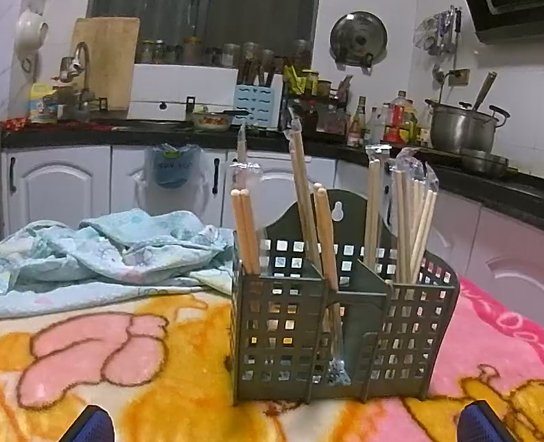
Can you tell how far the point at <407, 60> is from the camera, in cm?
207.0 centimeters.
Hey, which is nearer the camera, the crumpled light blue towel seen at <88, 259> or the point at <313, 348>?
The point at <313, 348>.
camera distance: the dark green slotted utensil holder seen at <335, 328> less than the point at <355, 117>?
Yes.
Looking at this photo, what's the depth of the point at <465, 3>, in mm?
1643 millimeters.
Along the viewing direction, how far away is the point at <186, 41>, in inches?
76.0 inches.
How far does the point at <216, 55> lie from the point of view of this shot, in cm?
197.8 centimeters.
